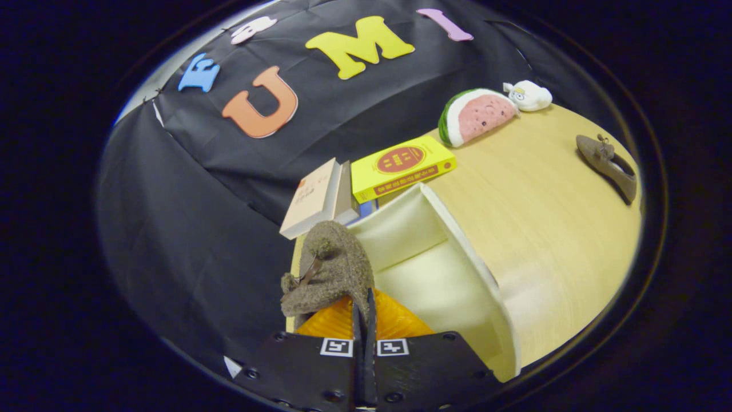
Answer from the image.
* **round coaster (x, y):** Not found
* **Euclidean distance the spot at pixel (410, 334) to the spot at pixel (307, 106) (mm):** 802
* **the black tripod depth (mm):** Not found
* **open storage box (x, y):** (452, 274)
